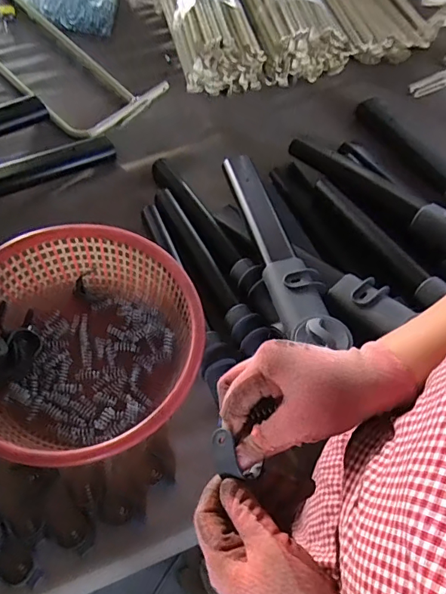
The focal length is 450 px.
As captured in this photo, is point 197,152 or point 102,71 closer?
point 197,152

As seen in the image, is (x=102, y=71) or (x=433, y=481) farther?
(x=102, y=71)

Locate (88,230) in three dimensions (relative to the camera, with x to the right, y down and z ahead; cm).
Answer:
(-17.6, -8.2, 60.0)

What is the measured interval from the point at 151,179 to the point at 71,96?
28.0 cm

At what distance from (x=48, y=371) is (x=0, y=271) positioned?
14.0cm

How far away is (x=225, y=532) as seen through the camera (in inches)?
11.72

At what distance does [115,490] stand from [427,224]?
0.527 meters

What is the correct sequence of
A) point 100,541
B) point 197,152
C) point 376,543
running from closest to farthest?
point 376,543 → point 100,541 → point 197,152

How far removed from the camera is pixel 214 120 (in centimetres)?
85.4

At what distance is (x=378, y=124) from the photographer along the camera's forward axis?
83.8 cm

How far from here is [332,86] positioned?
35.58 inches

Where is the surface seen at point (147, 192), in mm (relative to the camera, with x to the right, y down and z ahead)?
(-122, -162, 753)

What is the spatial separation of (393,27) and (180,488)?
902mm

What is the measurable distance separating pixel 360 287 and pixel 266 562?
1.262 feet

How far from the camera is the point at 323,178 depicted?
709 mm

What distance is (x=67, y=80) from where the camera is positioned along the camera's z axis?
2.960 feet

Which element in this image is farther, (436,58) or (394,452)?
(436,58)

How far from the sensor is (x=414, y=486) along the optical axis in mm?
198

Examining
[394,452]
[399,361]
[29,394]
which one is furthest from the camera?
[29,394]

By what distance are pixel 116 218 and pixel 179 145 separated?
179 mm

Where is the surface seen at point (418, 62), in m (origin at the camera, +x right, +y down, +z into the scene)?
(0.361, -0.427, 0.914)

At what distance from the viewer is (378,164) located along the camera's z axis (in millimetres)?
761

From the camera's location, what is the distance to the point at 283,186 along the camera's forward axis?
751mm
